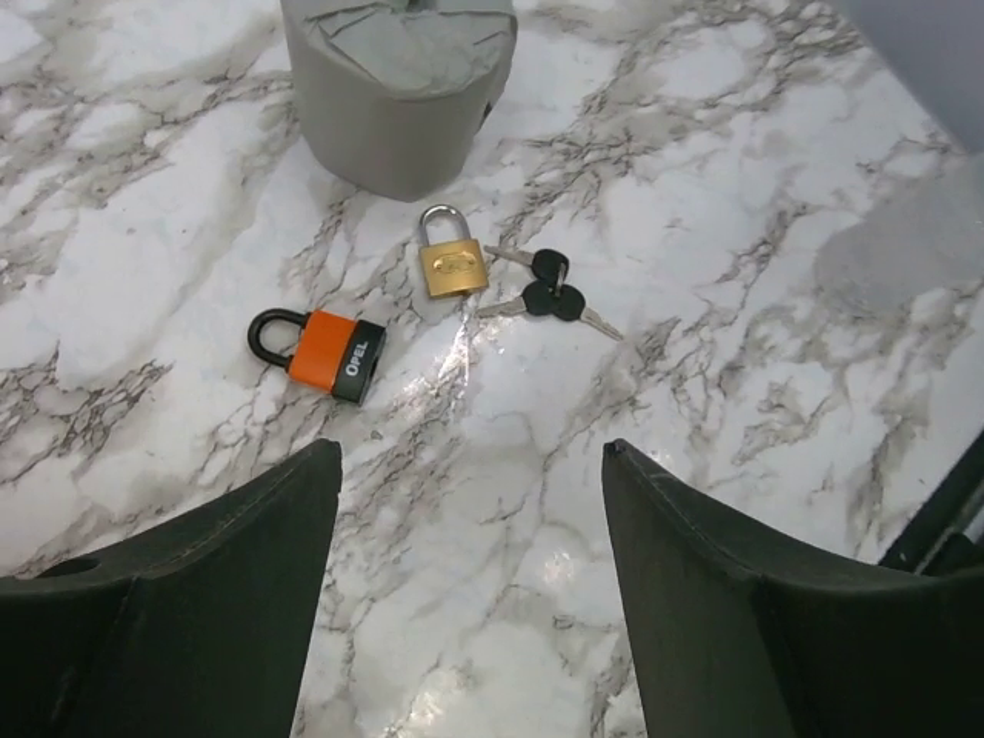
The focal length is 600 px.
<question>As the frame is displayed, does the grey roll at 397,77 sit down or up from the orange padlock at 335,357?</question>
<answer>up</answer>
<question>which direction does the key at 572,308 need to be dragged to reach the orange padlock at 335,357, right or left?</question>
<answer>left</answer>
<question>Ignoring horizontal offset, is the grey roll at 397,77 down or up from the key at 572,308 in the frame?</question>
<answer>up</answer>
<question>Direction check: does moving the key at 572,308 to the grey roll at 397,77 mean going left or right in the image?</question>
<answer>left</answer>
